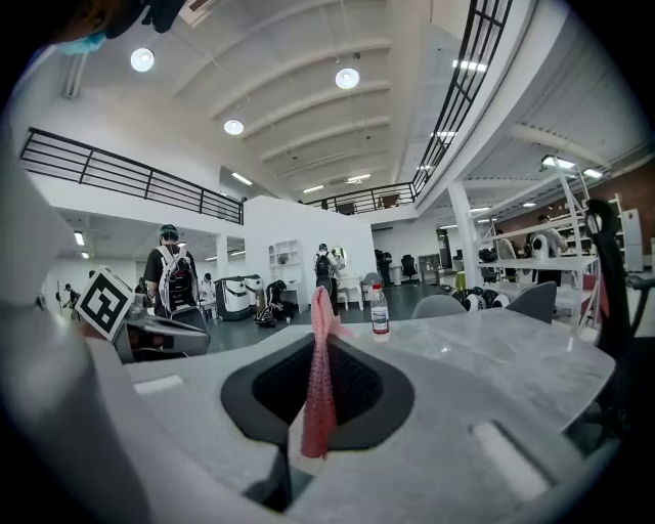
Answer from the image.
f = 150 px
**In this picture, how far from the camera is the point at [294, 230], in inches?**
Roughly 160.0 inches.

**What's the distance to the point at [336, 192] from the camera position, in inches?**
Its depth is about 245.2 inches.

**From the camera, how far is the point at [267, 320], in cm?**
About 281.8 centimeters from the camera.

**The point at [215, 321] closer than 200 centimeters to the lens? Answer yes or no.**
No.

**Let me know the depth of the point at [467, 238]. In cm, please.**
Estimated at 220.8 centimeters.

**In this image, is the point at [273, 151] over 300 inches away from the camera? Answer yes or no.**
No.

